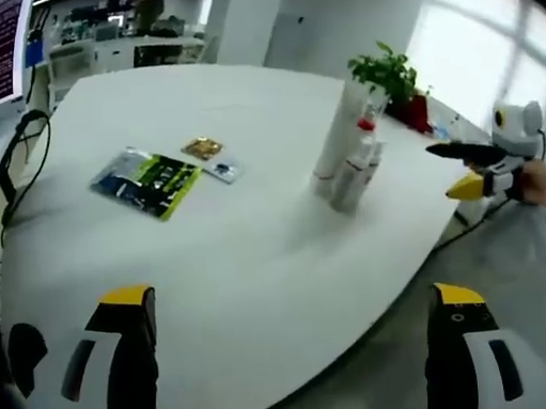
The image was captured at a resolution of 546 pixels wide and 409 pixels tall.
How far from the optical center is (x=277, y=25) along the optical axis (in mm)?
2937

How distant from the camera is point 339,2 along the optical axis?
2.042 meters

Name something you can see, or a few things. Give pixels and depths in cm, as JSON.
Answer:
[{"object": "green leaflet", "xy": [149, 183], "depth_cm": 29.9}]

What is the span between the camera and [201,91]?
0.632m

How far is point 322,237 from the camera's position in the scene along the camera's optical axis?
30.2 cm

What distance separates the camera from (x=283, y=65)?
3166mm

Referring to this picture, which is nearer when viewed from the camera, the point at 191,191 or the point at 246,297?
the point at 246,297

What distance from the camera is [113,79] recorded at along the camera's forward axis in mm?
626

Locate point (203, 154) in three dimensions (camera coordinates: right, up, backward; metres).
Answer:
(-0.125, 0.087, -0.384)

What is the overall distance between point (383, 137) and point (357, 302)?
0.644m

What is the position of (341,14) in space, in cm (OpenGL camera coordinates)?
(85.4, 250.8, -211.1)

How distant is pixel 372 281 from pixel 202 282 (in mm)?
206

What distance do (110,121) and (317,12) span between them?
335.5 cm

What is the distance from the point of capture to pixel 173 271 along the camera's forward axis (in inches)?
8.69

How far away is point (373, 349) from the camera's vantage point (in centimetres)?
20.1

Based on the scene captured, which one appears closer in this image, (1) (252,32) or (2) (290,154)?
(2) (290,154)

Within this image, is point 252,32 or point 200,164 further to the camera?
point 252,32

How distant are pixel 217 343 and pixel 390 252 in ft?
0.876
